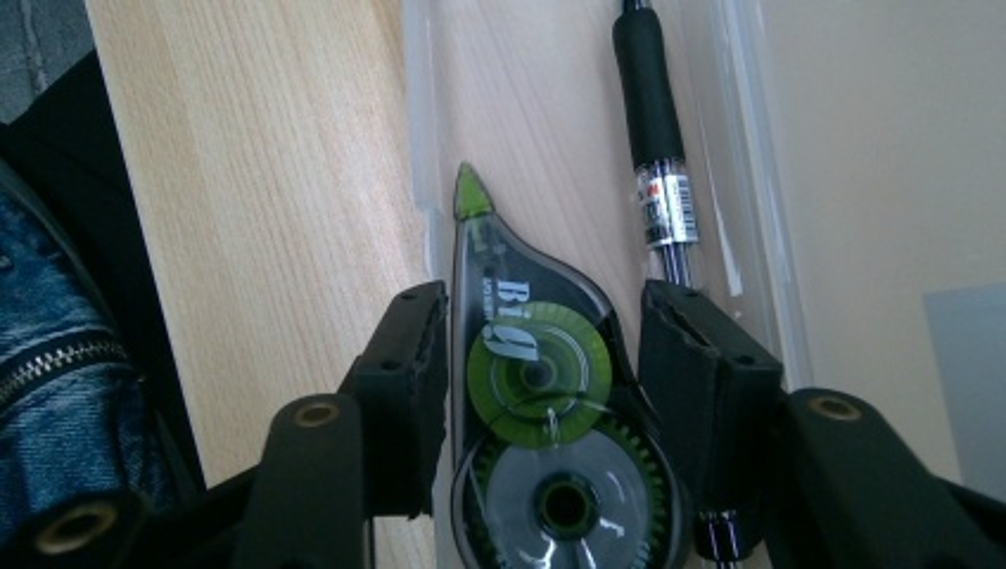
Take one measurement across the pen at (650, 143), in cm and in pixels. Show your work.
Physical size ≈ 1.0 cm
Edges: (632, 147), (678, 139)
Size in pixels = √((678 − 632)² + (147 − 139)²) = 47 px
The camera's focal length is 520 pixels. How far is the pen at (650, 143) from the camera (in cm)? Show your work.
Distance from the camera = focal length × physical size ÷ size in pixels = 520 × 1.0 ÷ 47 = 11.1 cm
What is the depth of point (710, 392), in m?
0.072
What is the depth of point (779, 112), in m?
0.125
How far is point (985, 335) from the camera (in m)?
0.113
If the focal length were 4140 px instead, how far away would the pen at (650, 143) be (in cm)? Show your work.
Distance from the camera = focal length × physical size ÷ size in pixels = 4140 × 1.0 ÷ 47 = 88.1 cm
